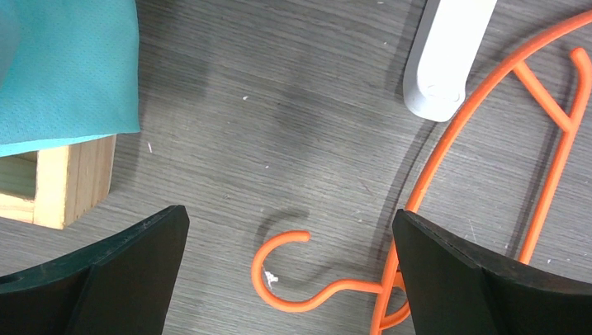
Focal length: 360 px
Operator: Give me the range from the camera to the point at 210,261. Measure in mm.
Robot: roughly 251 mm
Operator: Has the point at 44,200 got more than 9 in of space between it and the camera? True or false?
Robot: false
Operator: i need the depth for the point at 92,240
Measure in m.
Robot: roughly 0.246 m
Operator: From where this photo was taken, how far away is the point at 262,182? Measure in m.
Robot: roughly 0.233 m
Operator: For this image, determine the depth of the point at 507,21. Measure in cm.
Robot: roughly 20.3 cm
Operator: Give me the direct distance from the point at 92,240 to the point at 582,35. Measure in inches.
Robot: roughly 13.2 in
